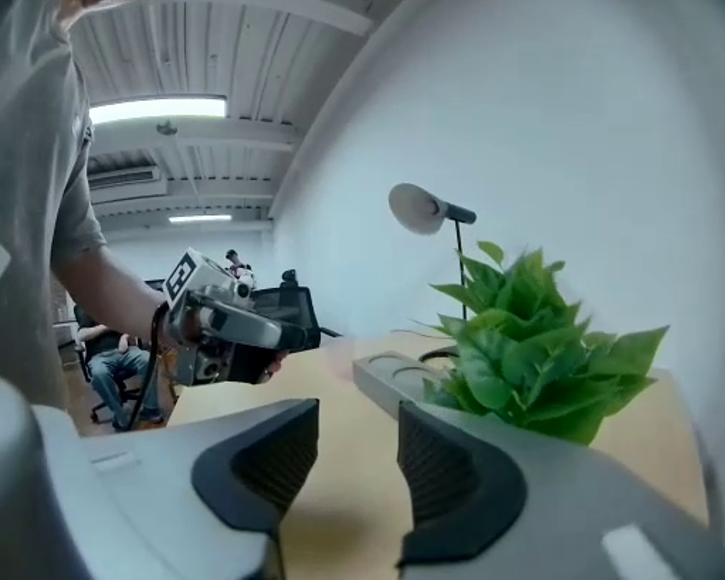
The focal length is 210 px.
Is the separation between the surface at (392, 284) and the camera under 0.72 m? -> no
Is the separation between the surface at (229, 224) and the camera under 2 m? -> no
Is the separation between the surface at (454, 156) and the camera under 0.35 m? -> no
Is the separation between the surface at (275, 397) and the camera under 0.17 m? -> no
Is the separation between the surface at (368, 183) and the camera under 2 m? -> yes
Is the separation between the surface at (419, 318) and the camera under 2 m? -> yes
